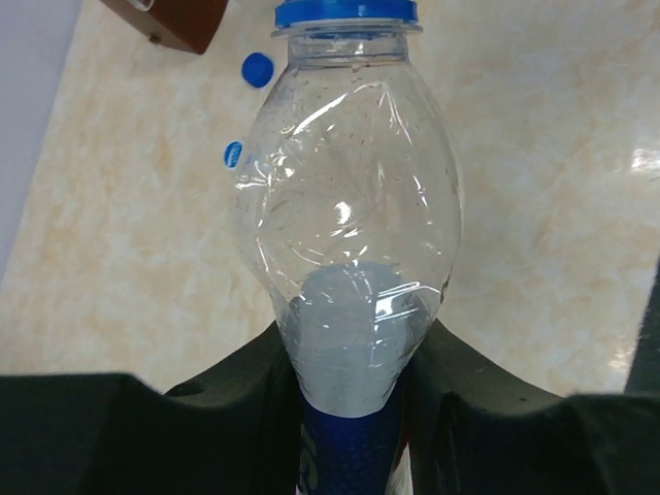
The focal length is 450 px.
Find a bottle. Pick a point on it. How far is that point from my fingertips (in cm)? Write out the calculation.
Where the fingertips would meet: at (356, 305), depth ~ 14.9 cm
Bottle: at (348, 211), depth ~ 8.8 cm
Ahead = object depth - fingertip depth = 8.8 - 14.9 = -6.1 cm
Right of the fingertips ~ -0.2 cm
Down from the fingertips ~ -2.6 cm
Distance = sqrt(ahead**2 + right**2 + down**2) = sqrt((-6.1)**2 + (-0.2)**2 + (-2.6)**2) = 6.6 cm
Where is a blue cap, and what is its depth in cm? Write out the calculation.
Position in the image: (257, 69)
Edges: (248, 83), (267, 56)
Apparent size = sqrt((267 - 248)**2 + (83 - 56)**2) = 33 px
Actual size ~ 3.0 cm
Depth = focal length * actual size / apparent size = 450 * 3.0 / 33 = 40.9 cm
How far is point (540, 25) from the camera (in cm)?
30.4
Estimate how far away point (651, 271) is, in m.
0.254
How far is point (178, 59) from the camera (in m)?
0.481
